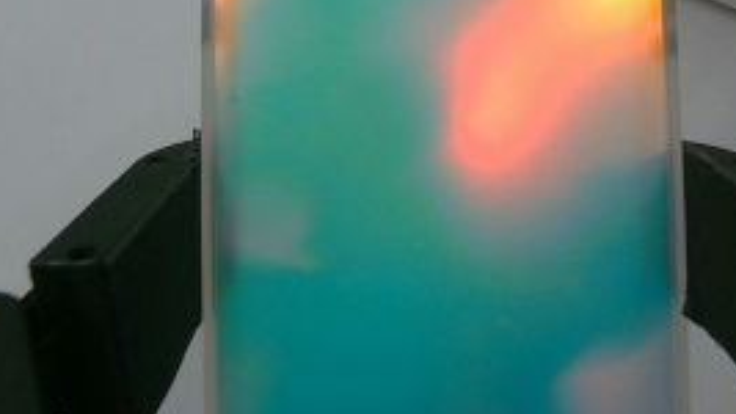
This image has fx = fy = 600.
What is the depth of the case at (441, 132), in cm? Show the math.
Real span ≈ 6.5 cm
Opposite edges: (205, 132), (676, 132)
Span in pixels = 676 - 205 = 471 px
Depth = focal length × real span / span in pixels = 600 × 6.5 / 471 = 8.3 cm
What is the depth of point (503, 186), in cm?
8.3
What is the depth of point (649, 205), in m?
0.08
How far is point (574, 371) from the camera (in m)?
0.08
